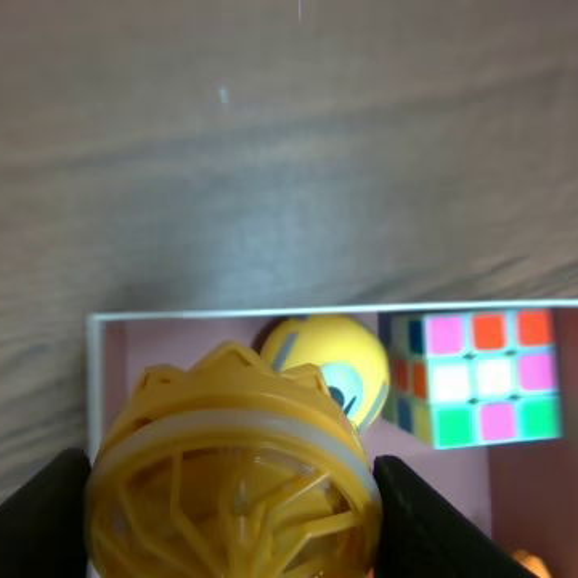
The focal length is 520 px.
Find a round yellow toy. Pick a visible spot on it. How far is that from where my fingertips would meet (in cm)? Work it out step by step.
Where the fingertips would meet: pixel (231, 475), depth ≈ 9.5 cm
Round yellow toy: pixel (328, 342), depth ≈ 21.5 cm
Forward = object depth - fingertip depth = 21.5 - 9.5 = 12.0 cm
Right of the fingertips ≈ 3.8 cm
Down from the fingertips ≈ -1.2 cm
Distance = √(forward² + right² + down²) = √(12.0² + 3.8² + (-1.2)²) = 12.6 cm
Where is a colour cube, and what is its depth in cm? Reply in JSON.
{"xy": [476, 394], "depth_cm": 21.5}
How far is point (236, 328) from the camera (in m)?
0.265
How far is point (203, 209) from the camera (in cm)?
26.8
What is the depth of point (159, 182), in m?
0.267
